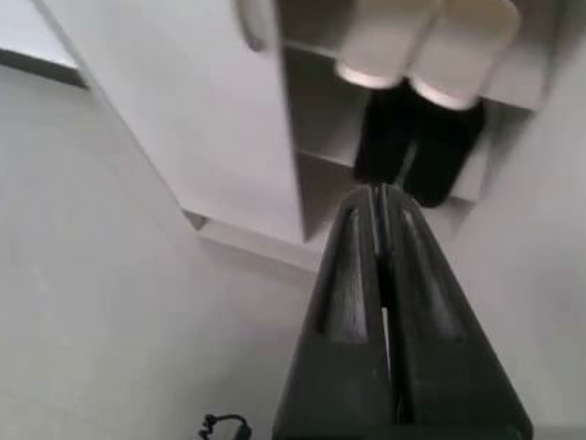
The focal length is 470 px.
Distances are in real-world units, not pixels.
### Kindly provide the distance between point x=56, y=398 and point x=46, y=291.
approx. 233 millimeters

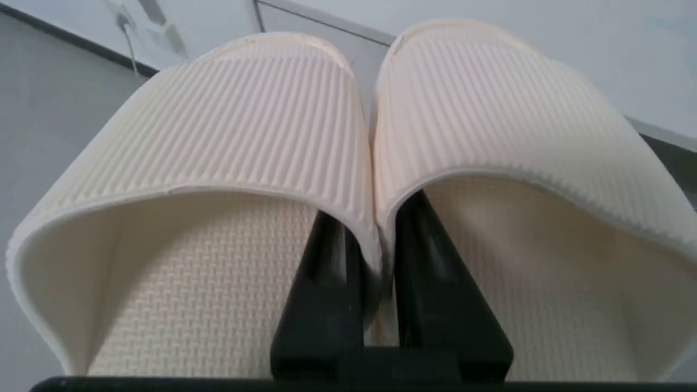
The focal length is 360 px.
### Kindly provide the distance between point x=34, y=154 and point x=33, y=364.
approx. 706 millimeters

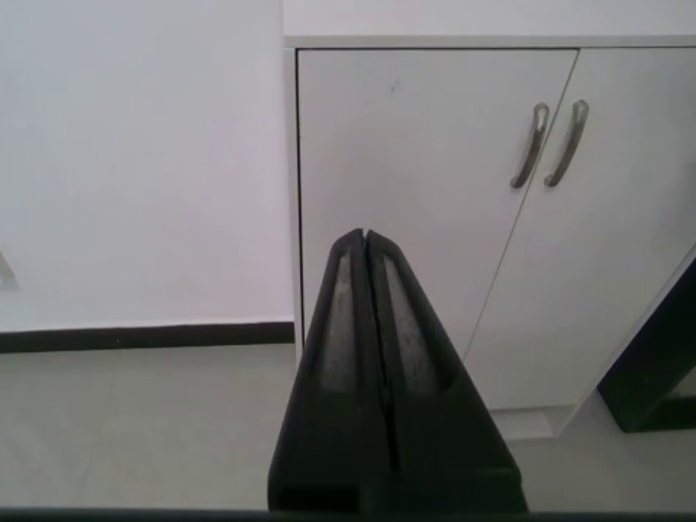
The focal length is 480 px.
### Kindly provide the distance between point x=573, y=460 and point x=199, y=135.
approx. 915 millimeters

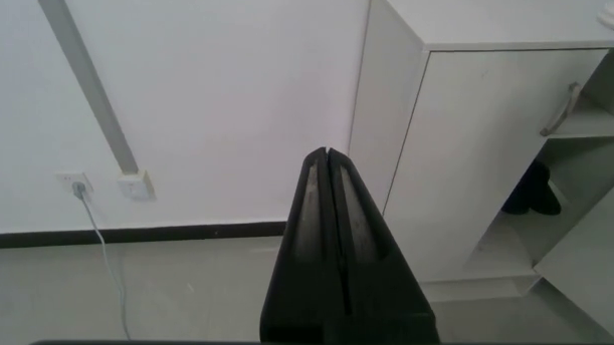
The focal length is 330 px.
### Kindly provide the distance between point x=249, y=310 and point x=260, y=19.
approx. 746 millimeters

